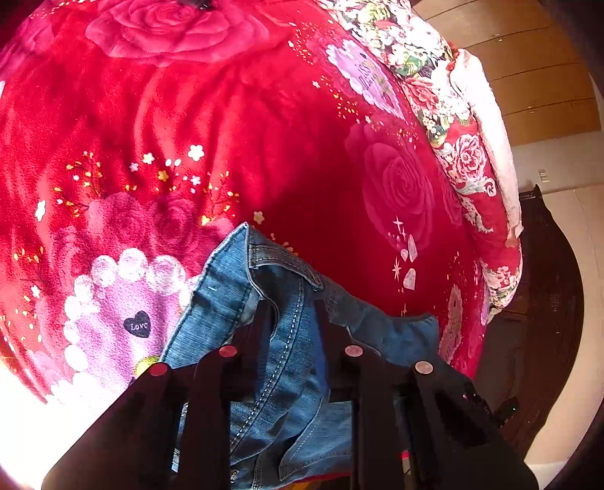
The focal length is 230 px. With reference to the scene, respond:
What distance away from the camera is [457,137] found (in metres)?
0.420

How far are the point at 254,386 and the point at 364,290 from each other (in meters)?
0.215

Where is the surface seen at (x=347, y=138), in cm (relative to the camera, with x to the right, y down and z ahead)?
(7.3, -13.9, 27.1)

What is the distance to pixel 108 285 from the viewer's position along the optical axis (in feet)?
0.376

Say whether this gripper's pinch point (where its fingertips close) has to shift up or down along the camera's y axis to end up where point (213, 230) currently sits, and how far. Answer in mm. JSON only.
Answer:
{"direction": "up", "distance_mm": 47}

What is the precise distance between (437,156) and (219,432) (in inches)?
26.73

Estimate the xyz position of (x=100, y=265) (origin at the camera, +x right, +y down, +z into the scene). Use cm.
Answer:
(-12.4, 1.3, 11.3)

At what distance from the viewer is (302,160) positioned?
0.732 ft

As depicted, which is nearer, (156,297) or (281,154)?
(156,297)

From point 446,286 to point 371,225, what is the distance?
327mm

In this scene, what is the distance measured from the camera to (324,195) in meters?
0.236

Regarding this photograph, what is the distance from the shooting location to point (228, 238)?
0.158 m

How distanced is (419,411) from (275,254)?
12.8 cm

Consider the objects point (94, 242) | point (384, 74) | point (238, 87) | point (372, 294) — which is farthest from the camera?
point (384, 74)

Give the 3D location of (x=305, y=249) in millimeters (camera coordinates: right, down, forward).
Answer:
(13, 3, 214)

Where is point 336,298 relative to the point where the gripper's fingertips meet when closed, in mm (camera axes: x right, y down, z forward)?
(39, 10, 63)

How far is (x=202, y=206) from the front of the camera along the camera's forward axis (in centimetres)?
16.6

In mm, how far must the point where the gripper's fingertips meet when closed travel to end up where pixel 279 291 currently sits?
22

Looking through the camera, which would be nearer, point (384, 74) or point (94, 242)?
point (94, 242)

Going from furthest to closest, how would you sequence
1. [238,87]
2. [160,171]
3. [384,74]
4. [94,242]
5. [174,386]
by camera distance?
[384,74] → [238,87] → [160,171] → [94,242] → [174,386]

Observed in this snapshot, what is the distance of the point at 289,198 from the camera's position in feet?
0.688

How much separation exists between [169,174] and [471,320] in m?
0.945

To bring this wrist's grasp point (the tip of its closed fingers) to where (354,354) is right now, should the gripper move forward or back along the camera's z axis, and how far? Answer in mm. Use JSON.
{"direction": "back", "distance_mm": 55}

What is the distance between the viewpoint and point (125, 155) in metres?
0.129

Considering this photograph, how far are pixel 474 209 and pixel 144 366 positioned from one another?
0.800 meters

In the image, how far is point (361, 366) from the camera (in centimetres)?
6.9

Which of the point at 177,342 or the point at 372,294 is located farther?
the point at 372,294
